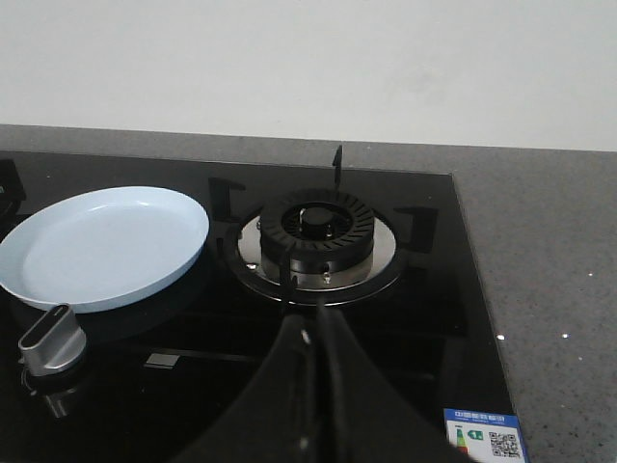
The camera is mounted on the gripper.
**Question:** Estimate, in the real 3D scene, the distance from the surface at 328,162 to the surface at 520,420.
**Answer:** ~0.401 m

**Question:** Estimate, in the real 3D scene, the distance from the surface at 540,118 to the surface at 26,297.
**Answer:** ~0.639 m

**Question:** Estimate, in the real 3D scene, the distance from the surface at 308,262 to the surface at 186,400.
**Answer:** ~0.149 m

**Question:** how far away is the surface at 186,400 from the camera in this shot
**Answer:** ~0.319 m

